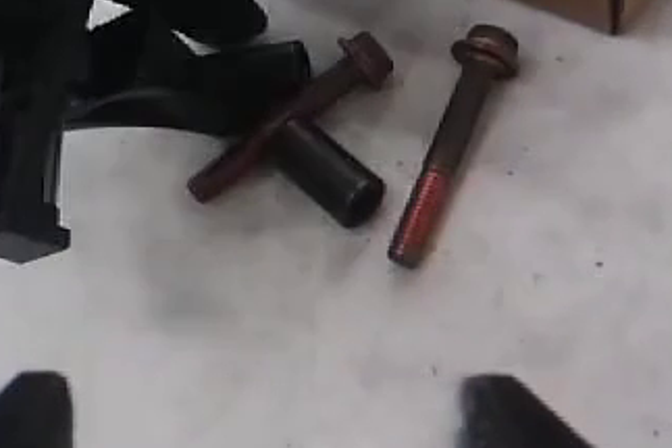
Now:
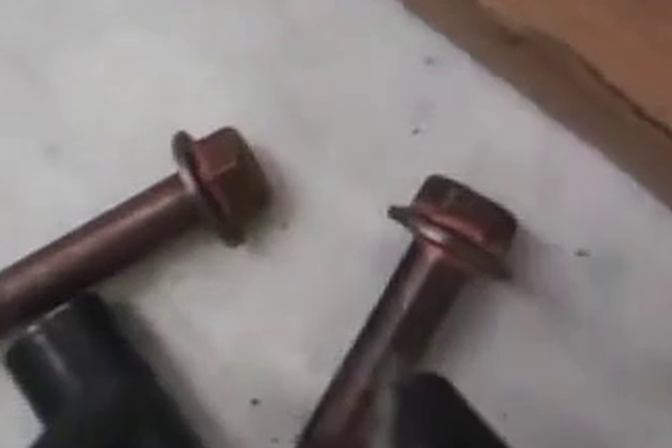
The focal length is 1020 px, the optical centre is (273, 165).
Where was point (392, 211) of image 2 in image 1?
[454, 49]
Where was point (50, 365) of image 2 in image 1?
[291, 145]
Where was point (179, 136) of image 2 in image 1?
[341, 43]
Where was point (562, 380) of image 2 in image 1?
[556, 118]
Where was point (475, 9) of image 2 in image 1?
out of view
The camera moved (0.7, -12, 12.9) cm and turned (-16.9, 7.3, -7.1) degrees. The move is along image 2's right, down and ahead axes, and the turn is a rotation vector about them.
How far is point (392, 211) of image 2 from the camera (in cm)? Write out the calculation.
Same point in image 1: (454, 49)
Lens distortion: small
With the camera's turn undone = (454, 49) rotated by (16.9, -7.3, 7.1) degrees = (364, -254)
Parallax in y = -254 - 211 = -465 px
Pixels from centre = -254 - 165 = -419 px
Depth = (focal length × move down - pixels from centre × move ahead) / parallax = (1020 × (-12) - (-419) × 12.9) / (-465) = (-12240 - (-5405.1)) / (-465) = -6834.9 / (-465) = 14.7 cm
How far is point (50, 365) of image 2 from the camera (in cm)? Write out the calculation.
Same point in image 1: (291, 145)
Lens distortion: small
With the camera's turn undone = (291, 145) rotated by (16.9, -7.3, 7.1) degrees = (180, -173)
Parallax in y = -173 - 365 = -538 px
Pixels from centre = -173 - 165 = -338 px
Depth = (focal length × move down - pixels from centre × move ahead) / parallax = (1020 × (-12) - (-338) × 12.9) / (-538) = (-12240 - (-4360.2)) / (-538) = -7879.8 / (-538) = 14.6 cm
